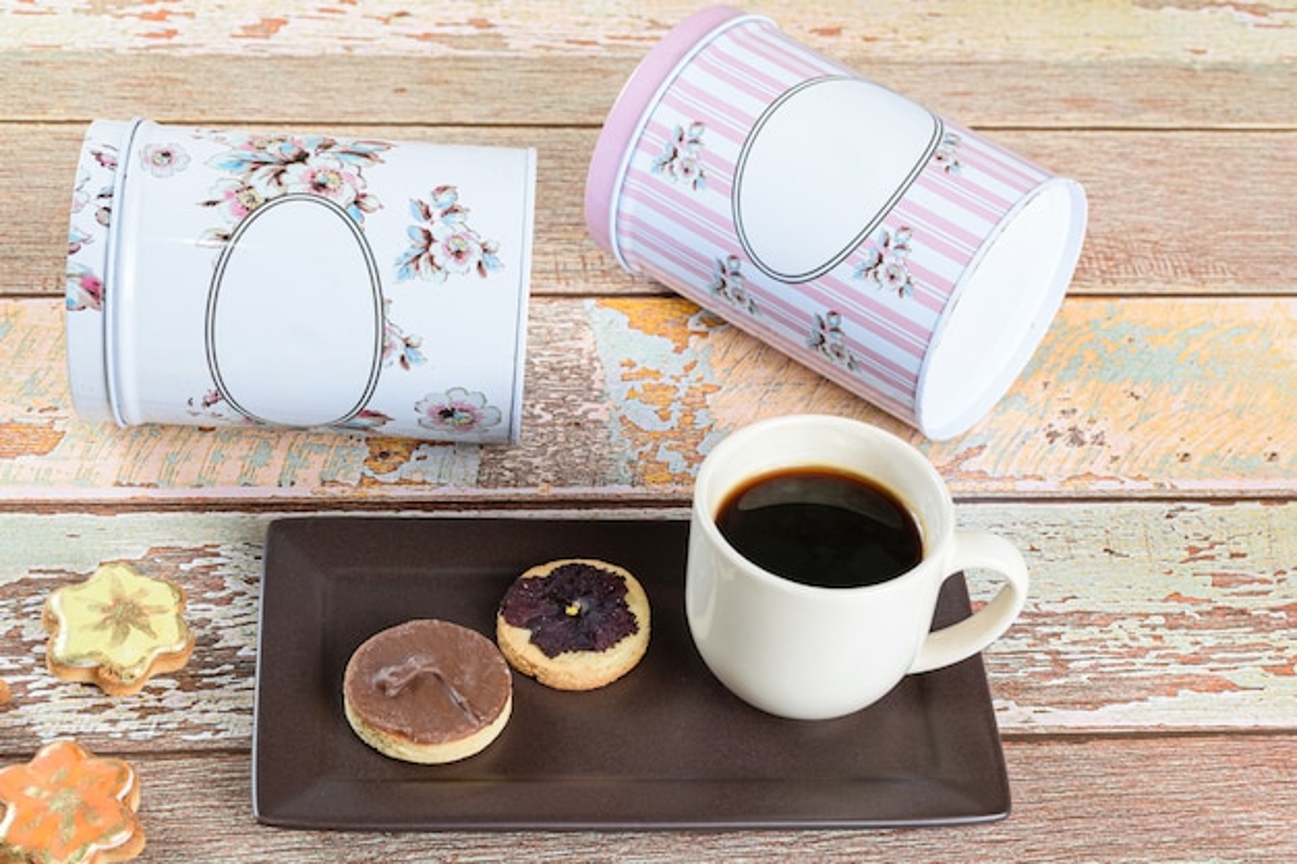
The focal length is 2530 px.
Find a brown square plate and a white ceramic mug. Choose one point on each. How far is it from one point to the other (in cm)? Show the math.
Brown square plate: pixel (583, 734), depth ~ 82.4 cm
White ceramic mug: pixel (836, 622), depth ~ 78.4 cm
Gap across the image ~ 8.9 cm
Depth gap = 82.4 - 78.4 = 4.0 cm
Distance = sqrt(gap across the image**2 + depth gap**2) = sqrt(8.9**2 + 4.0**2) = 9.8 cm
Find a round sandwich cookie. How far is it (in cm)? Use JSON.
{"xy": [427, 693], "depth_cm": 81.3}
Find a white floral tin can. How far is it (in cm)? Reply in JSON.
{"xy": [299, 282], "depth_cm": 88.6}
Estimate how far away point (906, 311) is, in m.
0.920
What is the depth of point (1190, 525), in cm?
93.0
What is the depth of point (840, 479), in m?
0.838
